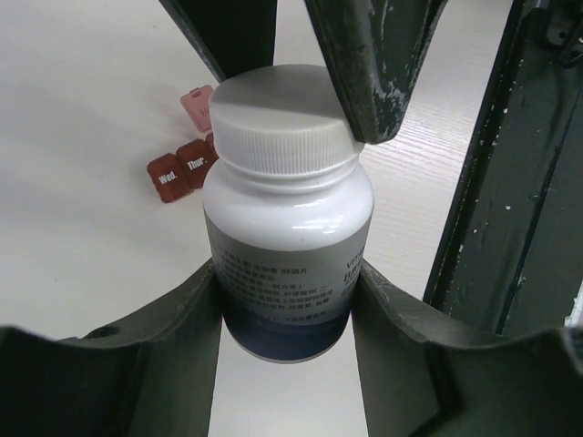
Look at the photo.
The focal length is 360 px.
where is the cap at (280, 125) relative to the bottle at (288, 195) in camera left/right, up/down, forward/back terms?
Left by 0.2 cm / up by 1.5 cm / back by 1.0 cm
Check this for me: is the cap at (280, 125) wider than 1.3 cm? Answer yes or no.
Yes
